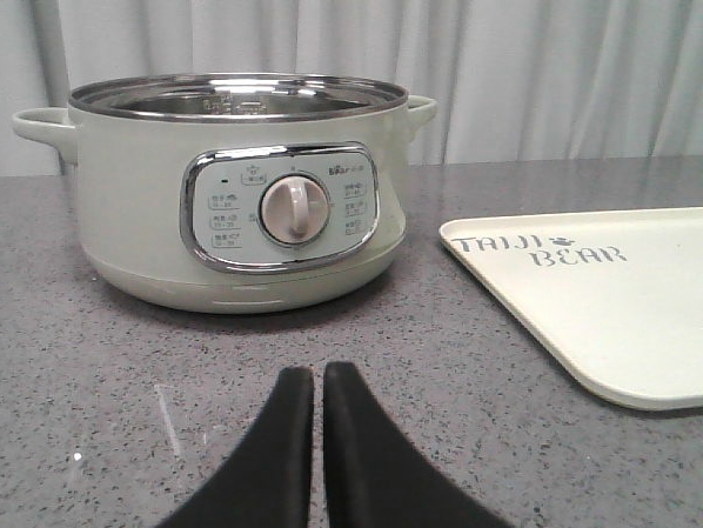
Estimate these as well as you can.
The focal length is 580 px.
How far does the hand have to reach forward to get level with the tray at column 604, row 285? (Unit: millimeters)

287mm or so.

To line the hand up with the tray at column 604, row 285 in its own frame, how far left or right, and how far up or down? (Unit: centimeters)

Shift 21.9cm to the right and 10.5cm down.

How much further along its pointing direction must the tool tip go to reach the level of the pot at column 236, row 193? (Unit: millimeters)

Approx. 214mm.

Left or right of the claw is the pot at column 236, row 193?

left

